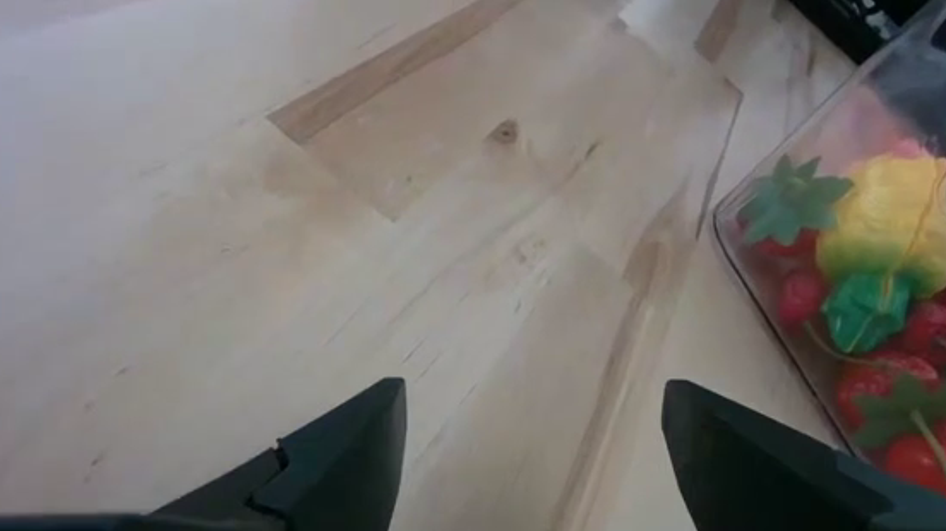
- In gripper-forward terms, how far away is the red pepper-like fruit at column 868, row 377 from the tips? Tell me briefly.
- I'd say 0.080 meters.
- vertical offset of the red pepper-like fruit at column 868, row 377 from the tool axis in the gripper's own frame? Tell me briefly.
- Move the gripper 0.036 meters down.
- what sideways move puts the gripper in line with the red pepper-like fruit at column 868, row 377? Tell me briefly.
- My estimate is 0.126 meters to the right.
